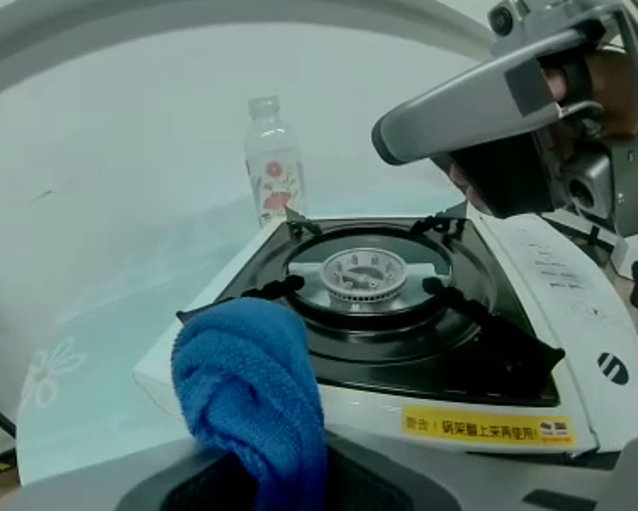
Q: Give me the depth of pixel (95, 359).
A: 234 millimetres
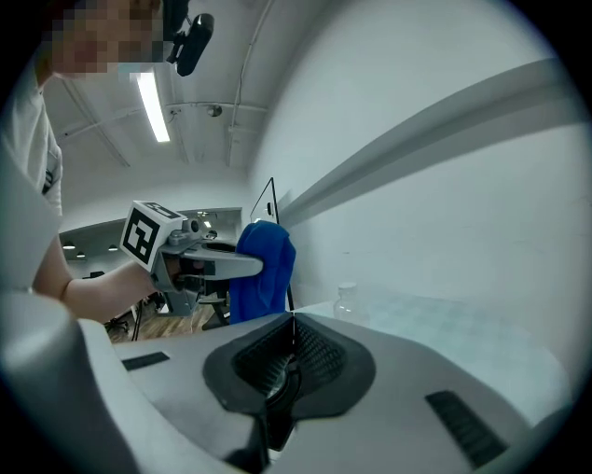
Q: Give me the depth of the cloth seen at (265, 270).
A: 182 millimetres
